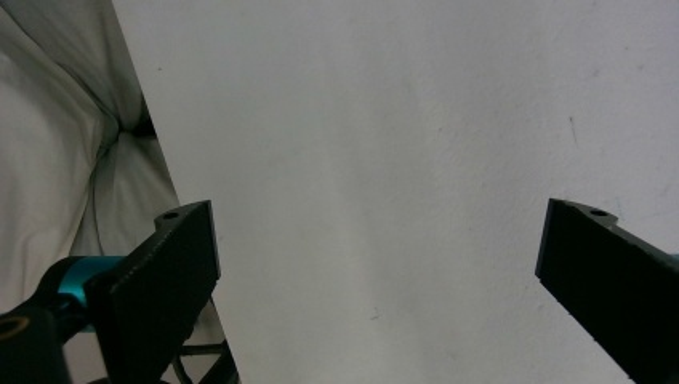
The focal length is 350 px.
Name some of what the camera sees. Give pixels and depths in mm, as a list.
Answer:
- white table cover (385, 160): 200 mm

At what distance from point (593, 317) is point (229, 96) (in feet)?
0.652

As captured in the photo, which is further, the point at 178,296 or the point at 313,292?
the point at 313,292

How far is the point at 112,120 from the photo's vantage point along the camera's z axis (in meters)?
0.396

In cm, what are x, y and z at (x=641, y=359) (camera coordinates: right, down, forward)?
(6.0, 3.3, 6.9)

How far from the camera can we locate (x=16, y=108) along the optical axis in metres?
0.303

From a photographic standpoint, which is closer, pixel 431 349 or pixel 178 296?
pixel 178 296

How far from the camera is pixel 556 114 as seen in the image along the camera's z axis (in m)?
0.186

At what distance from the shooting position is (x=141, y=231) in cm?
34.6

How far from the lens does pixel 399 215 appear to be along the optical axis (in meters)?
0.202

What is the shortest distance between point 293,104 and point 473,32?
107 mm

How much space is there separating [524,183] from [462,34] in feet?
0.291

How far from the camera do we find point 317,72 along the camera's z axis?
0.660ft

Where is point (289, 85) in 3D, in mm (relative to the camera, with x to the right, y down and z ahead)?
(-29, -62, 204)

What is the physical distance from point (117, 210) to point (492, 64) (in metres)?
0.359

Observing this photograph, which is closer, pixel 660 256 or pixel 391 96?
pixel 660 256

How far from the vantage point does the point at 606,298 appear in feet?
0.253

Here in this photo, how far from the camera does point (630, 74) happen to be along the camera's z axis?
7.09 inches
